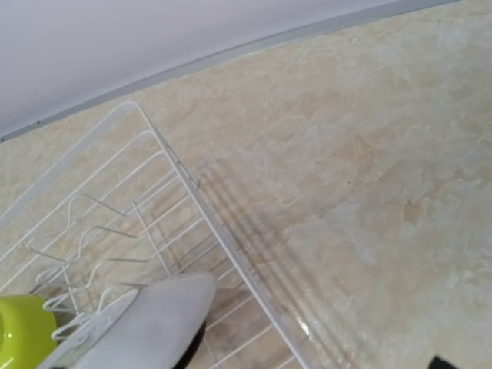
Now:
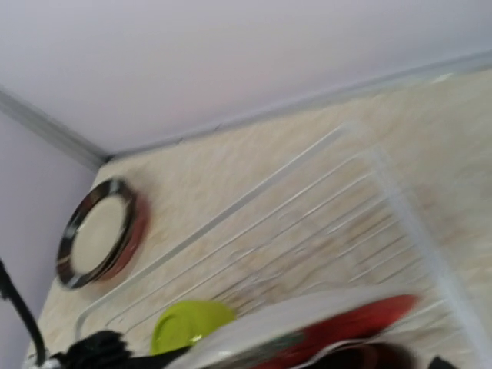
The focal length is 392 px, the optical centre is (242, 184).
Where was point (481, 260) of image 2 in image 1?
[274, 225]
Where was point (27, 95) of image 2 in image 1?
out of view
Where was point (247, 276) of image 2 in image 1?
[60, 267]
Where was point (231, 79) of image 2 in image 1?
[44, 69]
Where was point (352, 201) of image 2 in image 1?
[154, 180]
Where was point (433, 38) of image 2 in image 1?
[235, 17]
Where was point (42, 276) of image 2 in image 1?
out of view
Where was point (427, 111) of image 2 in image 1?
[227, 88]
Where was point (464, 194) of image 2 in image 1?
[257, 163]
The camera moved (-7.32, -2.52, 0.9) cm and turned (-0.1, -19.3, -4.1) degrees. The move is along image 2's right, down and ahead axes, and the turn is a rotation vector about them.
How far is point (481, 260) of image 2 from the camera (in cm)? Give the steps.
Match in image 1: (274, 225)
Lens distortion: too large to triangulate
Estimated depth ≈ 31.4 cm
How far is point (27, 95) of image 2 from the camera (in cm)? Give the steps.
Match in image 1: out of view, so can't triangulate
Estimated depth ≈ 76.4 cm
